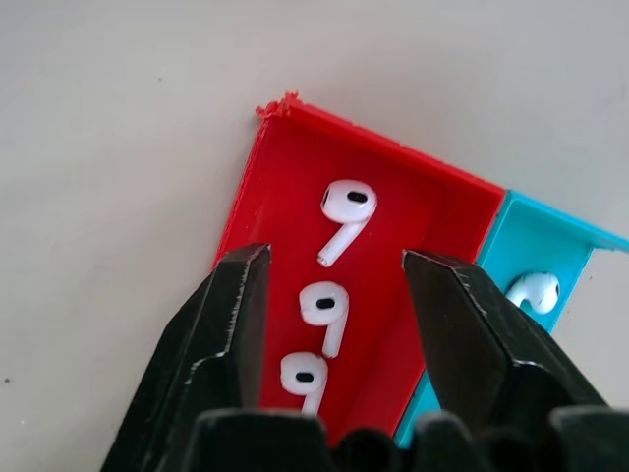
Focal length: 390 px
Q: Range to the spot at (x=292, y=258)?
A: Roughly 13.5 centimetres
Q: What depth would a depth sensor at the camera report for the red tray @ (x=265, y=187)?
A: Roughly 12.7 centimetres
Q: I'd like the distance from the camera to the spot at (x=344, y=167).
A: Roughly 12.9 centimetres
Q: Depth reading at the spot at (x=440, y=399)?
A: Roughly 7.8 centimetres
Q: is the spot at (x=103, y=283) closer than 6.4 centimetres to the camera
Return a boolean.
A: False
